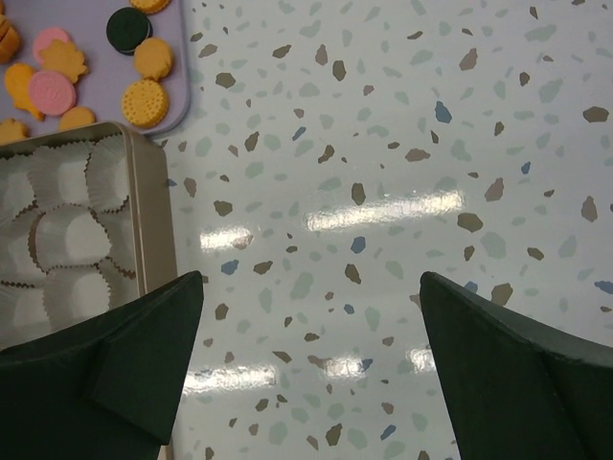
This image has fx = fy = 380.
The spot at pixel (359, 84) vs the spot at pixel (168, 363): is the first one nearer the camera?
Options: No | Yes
No

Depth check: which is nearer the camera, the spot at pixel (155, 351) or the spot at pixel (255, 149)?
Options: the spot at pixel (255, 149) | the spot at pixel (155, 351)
the spot at pixel (155, 351)

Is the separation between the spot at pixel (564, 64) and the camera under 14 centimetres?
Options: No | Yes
No

